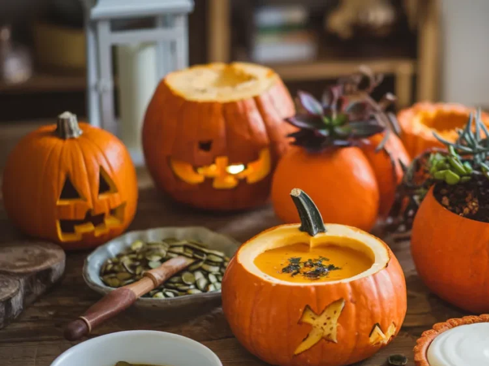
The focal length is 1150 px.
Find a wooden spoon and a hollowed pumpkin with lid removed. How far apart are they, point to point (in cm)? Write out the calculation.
Wooden spoon: pixel (123, 298), depth ≈ 113.3 cm
Hollowed pumpkin with lid removed: pixel (314, 294), depth ≈ 108.7 cm
Gap across the image ≈ 18.8 cm
Depth gap = 113.3 - 108.7 = 4.6 cm
Total distance = sqrt(gap across the image^2 + depth gap^2) = sqrt(18.8^2 + 4.6^2) = 19.4 cm
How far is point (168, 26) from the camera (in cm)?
150.8
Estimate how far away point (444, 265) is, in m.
1.202
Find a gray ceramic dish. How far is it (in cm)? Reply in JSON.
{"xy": [151, 237], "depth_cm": 130.6}
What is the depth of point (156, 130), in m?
1.401
